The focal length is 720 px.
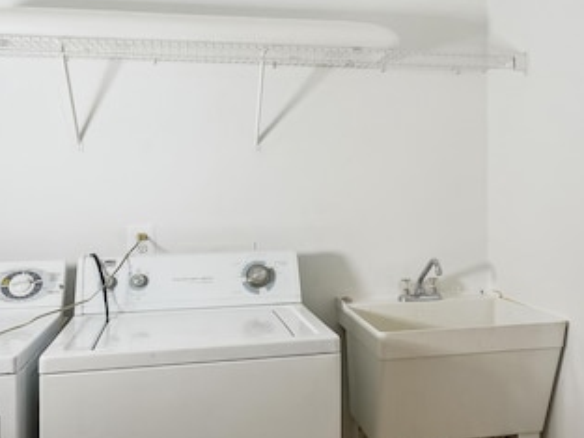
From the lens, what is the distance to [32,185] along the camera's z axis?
95.6 inches

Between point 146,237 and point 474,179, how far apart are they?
1.18 meters

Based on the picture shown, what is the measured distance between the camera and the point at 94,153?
2445 mm

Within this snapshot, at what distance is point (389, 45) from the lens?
2268mm

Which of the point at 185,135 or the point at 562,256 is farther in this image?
the point at 185,135

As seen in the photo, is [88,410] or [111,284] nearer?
[88,410]

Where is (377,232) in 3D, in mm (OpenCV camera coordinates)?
(311, 46, 2575)

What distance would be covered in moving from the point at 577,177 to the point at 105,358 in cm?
133

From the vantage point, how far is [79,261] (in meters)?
2.44

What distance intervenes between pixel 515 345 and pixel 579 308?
213 millimetres

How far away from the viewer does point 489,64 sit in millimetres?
2437

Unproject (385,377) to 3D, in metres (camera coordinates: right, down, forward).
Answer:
(0.26, 0.44, 2.03)

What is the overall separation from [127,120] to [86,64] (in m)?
0.22

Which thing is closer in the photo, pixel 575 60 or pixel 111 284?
pixel 575 60

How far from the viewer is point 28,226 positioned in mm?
2432

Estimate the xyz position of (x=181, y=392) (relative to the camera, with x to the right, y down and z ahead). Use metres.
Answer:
(-0.26, 0.41, 1.81)

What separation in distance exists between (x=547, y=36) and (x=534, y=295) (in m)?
0.83

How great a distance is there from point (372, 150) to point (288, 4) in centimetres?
59

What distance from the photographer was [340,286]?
256 centimetres

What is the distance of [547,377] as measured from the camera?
6.94ft

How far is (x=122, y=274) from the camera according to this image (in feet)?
7.59
